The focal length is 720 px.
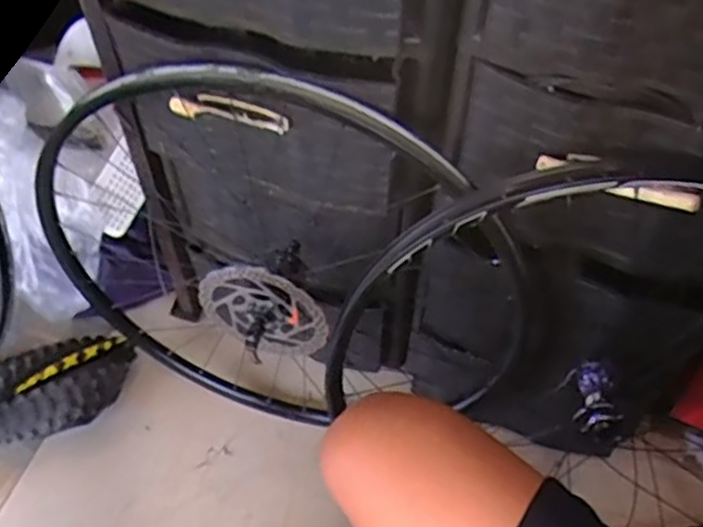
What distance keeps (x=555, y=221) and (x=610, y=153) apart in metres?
0.109

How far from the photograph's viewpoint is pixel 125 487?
1009 mm

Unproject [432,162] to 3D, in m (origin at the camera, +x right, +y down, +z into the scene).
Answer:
(0.073, -0.091, 0.646)

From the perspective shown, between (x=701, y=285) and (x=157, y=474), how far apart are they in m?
0.747

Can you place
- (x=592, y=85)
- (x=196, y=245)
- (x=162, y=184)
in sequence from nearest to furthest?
(x=592, y=85), (x=162, y=184), (x=196, y=245)

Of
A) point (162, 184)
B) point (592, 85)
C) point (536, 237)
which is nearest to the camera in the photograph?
point (592, 85)

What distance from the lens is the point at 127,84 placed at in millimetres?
683

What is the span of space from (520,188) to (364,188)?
17.4 cm

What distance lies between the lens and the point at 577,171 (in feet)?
2.033

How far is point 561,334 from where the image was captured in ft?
2.615

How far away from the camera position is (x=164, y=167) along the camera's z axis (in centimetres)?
90.4

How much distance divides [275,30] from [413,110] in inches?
5.94

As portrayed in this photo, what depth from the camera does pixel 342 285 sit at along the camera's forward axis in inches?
36.79

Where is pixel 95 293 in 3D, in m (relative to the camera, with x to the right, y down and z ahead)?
(-0.352, 0.041, 0.991)

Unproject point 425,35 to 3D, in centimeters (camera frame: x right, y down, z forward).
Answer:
(6.5, -20.0, 63.0)

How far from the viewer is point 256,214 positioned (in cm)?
89.0

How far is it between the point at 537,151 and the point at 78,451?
0.770 meters

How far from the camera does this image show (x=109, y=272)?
1.107m

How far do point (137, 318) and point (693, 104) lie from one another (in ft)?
2.901

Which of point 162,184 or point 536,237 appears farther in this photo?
point 162,184

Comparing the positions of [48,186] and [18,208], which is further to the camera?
[18,208]

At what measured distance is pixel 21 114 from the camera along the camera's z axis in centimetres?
90.8

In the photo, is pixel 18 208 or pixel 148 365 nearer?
pixel 18 208
